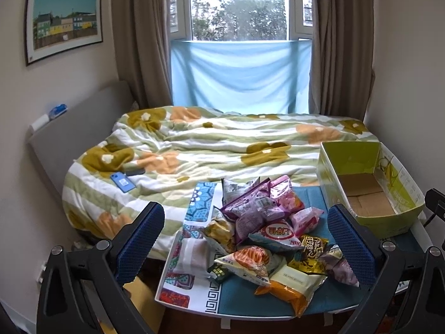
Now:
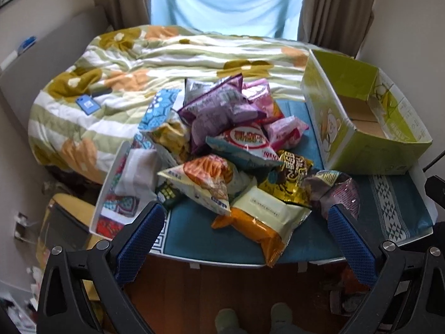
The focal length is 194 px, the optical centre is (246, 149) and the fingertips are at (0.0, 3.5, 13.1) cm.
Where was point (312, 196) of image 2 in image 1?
[327, 266]
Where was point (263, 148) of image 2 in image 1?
[290, 238]
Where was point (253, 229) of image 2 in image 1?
[285, 293]
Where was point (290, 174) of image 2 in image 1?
[310, 253]
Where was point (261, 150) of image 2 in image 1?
[289, 240]
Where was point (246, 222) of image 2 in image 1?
[280, 289]
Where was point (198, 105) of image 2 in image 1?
[240, 210]
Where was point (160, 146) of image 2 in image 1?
[211, 238]
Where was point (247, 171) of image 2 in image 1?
[278, 253]
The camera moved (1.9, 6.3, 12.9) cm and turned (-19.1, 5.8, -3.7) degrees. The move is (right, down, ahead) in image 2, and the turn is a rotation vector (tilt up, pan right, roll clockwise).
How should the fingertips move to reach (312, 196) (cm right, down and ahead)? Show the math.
Match in image 1: (327, 266)
Lens distortion: too large to triangulate
Depth by eye ≈ 29.8 cm
Right of the camera ≈ 10.6 cm
Down from the camera ≈ 7.5 cm
From the fingertips = (right, down, depth) - fingertips = (10.6, 7.5, 29.8) - (0.0, 3.5, 13.1) = (10.6, 4.0, 16.7) cm
If I closed now, would that point be between the fingertips? no
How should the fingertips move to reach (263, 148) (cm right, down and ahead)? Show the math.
Match in image 1: (290, 238)
Lens distortion: too large to triangulate
Depth by eye ≈ 31.5 cm
Right of the camera = (x - centre x) × depth / focal length = (263 - 246) × 31.5 / 194 = 2.8 cm
Down from the camera = (y - centre y) × depth / focal length = (148 - 149) × 31.5 / 194 = -0.2 cm
From the fingertips = (right, down, depth) - fingertips = (2.8, -0.2, 31.5) - (0.0, 3.5, 13.1) = (2.8, -3.7, 18.4) cm
If I closed now, would that point be between the fingertips? no
